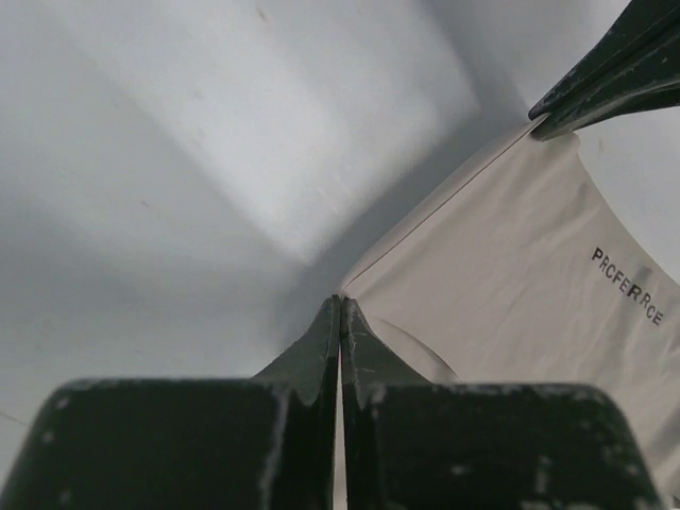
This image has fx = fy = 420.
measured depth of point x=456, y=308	7.3 inches.
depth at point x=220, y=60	5.3 inches.
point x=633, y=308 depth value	9.0 inches.
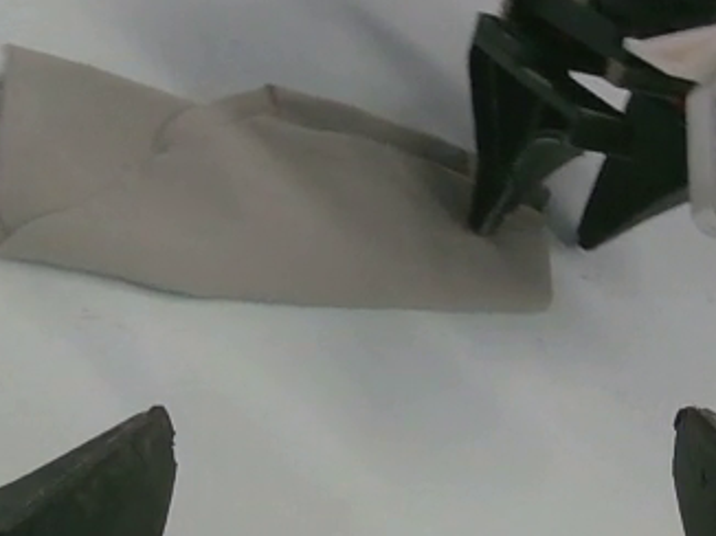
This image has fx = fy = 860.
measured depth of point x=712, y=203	8.0 inches.
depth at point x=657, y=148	12.0 inches.
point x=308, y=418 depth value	12.0 inches.
